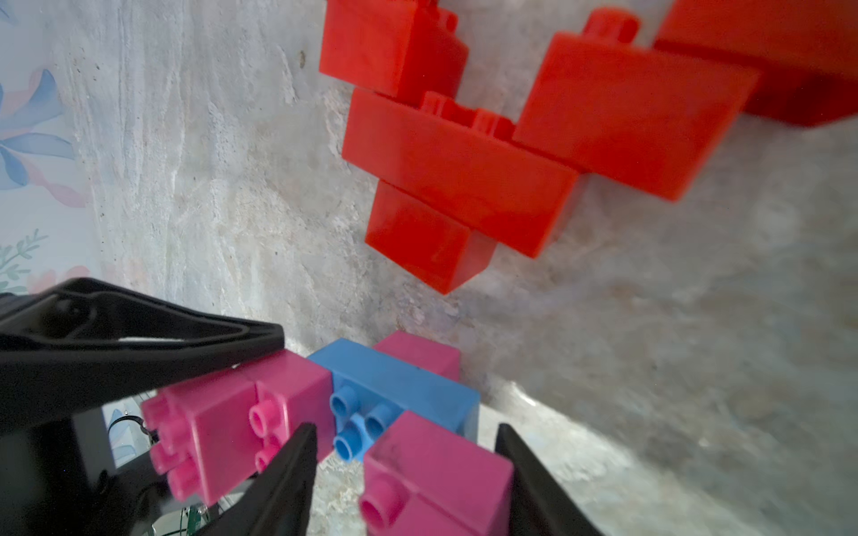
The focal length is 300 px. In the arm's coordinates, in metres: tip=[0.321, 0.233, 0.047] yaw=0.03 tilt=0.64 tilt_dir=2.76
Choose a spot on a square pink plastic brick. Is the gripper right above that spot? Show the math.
Square pink plastic brick: at (293, 384)
Spot straight below the gripper: (461, 385)
Error right in the picture ≈ -0.037 m
Error up in the picture ≈ 0.014 m
Picture right, in the arm's axes = (cos(yaw), sin(yaw)) = (cos(0.03), sin(0.03)) = (1.000, 0.030)
Picture up, in the arm's axes = (-sin(yaw), cos(yaw)) = (-0.030, 1.000)
Move = error right × picture right + error up × picture up = -0.037 × (1.000, 0.030) + 0.014 × (-0.030, 1.000) = (-0.037, 0.013) m
Goal = tip + move = (0.321, 0.233) + (-0.037, 0.013) = (0.284, 0.246) m
Distance to move = √((-0.037)² + 0.013²) = 0.039 m
Lined up (within 0.02 m)? 0.039 ≥ 0.02, so no
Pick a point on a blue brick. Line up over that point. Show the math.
Blue brick: at (380, 386)
Spot straight below the gripper: (461, 385)
Error right in the picture ≈ -0.012 m
Error up in the picture ≈ 0.015 m
Picture right, in the arm's axes = (cos(yaw), sin(yaw)) = (cos(0.03), sin(0.03)) = (1.000, 0.030)
Picture up, in the arm's axes = (-sin(yaw), cos(yaw)) = (-0.030, 1.000)
Move = error right × picture right + error up × picture up = -0.012 × (1.000, 0.030) + 0.015 × (-0.030, 1.000) = (-0.012, 0.015) m
Goal = tip + move = (0.321, 0.233) + (-0.012, 0.015) = (0.309, 0.248) m
Distance to move = √((-0.012)² + 0.015²) = 0.019 m
Lined up before moving (within 0.02 m)? 0.019 < 0.02, so yes
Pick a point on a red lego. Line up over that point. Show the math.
Red lego: at (394, 49)
Spot straight below the gripper: (461, 385)
Error right in the picture ≈ -0.007 m
Error up in the picture ≈ 0.104 m
Picture right, in the arm's axes = (cos(yaw), sin(yaw)) = (cos(0.03), sin(0.03)) = (1.000, 0.030)
Picture up, in the arm's axes = (-sin(yaw), cos(yaw)) = (-0.030, 1.000)
Move = error right × picture right + error up × picture up = -0.007 × (1.000, 0.030) + 0.104 × (-0.030, 1.000) = (-0.010, 0.104) m
Goal = tip + move = (0.321, 0.233) + (-0.010, 0.104) = (0.311, 0.337) m
Distance to move = √((-0.010)² + 0.104²) = 0.104 m
Lined up before moving (within 0.02 m)? 0.104 ≥ 0.02, so no
